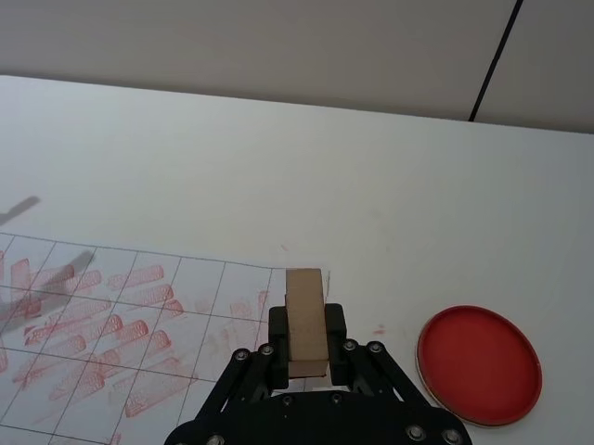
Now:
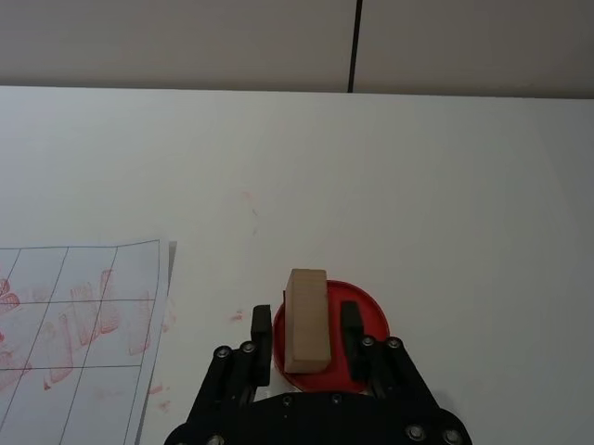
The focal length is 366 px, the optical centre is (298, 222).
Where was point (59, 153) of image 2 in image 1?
[213, 169]
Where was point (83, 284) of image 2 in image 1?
[241, 301]
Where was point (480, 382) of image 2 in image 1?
out of view
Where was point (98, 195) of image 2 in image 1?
[251, 214]
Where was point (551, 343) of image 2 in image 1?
out of view
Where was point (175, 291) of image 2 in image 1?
hidden
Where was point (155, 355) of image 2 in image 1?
hidden
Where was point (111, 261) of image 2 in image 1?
[267, 282]
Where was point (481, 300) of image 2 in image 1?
out of view
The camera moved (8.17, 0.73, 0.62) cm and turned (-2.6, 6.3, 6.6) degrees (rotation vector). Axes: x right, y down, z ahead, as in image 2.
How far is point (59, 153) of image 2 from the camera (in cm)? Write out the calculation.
Same point in image 1: (213, 169)
Lens distortion: small
With the camera's turn undone = (213, 169) rotated by (2.6, -6.3, -6.6) degrees = (162, 163)
Shift in x = 162 − 59 = 103 px
Pixels from centre = 162 − 298 = -136 px
Depth = (focal length × move right − pixels from centre × move ahead) / shift = (366 × 8.17 − (-136) × 0.62) / 103 = (2990.22 − (-84.32)) / 103 = 3074.54 / 103 = 29.8 cm
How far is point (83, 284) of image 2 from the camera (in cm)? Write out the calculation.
Same point in image 1: (241, 301)
Lens distortion: small
With the camera's turn undone = (241, 301) rotated by (2.6, -6.3, -6.6) degrees = (208, 294)
Shift in x = 208 − 83 = 125 px
Pixels from centre = 208 − 298 = -90 px
Depth = (focal length × move right − pixels from centre × move ahead) / shift = (366 × 8.17 − (-90) × 0.62) / 125 = (2990.22 − (-55.8)) / 125 = 3046.02 / 125 = 24.4 cm
